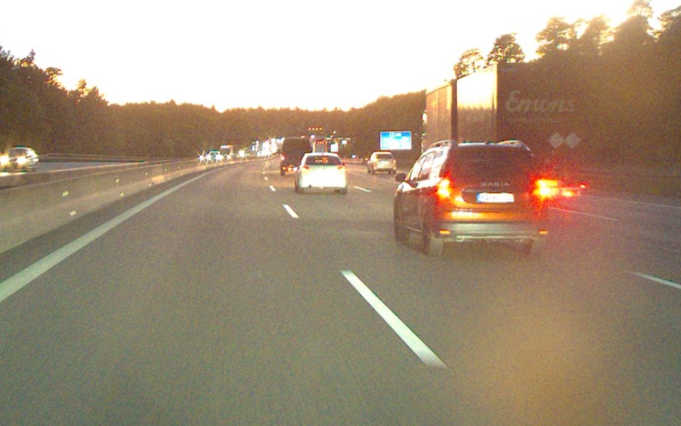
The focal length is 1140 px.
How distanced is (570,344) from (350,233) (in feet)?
40.0

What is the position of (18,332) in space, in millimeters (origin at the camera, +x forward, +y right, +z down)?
(9419, -2691, 954)

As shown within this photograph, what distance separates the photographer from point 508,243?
15.1 meters

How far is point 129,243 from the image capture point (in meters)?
18.6

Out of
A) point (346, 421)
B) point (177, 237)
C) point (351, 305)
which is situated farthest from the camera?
point (177, 237)

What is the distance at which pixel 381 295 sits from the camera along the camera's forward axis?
12368 mm

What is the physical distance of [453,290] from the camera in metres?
12.9

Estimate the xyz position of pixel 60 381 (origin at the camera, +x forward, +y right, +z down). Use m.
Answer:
(7.51, -1.86, 1.07)

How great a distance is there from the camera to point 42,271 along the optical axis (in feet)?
46.5

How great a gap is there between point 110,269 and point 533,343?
6744 mm

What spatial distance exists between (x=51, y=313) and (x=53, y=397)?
3.63m

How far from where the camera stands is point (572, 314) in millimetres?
11181

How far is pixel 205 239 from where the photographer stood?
1969cm

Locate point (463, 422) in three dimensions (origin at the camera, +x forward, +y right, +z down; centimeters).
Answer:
(675, 71, 115)

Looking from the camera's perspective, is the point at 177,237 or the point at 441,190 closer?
the point at 441,190

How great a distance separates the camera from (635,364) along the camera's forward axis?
28.5 ft

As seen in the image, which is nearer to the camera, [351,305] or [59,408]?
[59,408]

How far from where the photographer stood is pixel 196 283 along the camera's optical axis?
43.4 feet

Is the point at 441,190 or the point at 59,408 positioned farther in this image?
the point at 441,190

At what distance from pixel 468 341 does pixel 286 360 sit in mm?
1762

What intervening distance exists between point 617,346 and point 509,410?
258 cm

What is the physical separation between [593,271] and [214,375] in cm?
849

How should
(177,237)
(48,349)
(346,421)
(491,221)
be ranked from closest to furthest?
(346,421)
(48,349)
(491,221)
(177,237)
